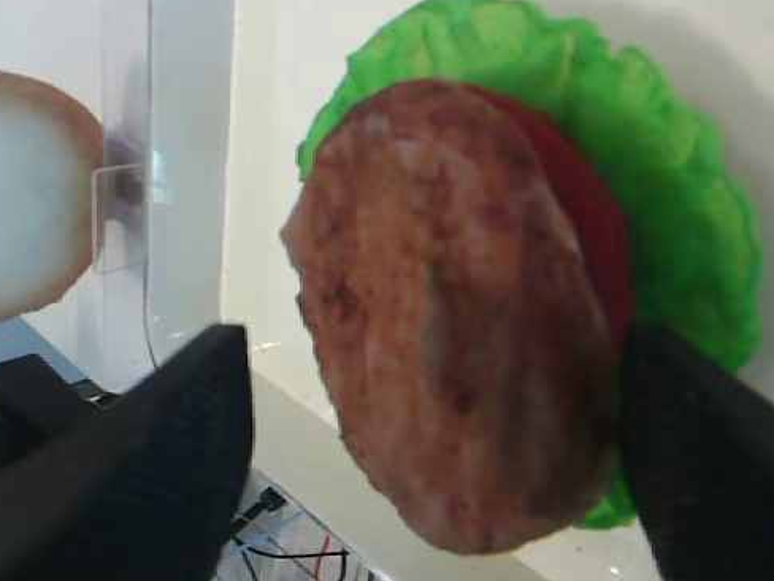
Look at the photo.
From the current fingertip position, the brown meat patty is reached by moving 0.1 in to the right, 0.4 in up and 0.1 in forward.
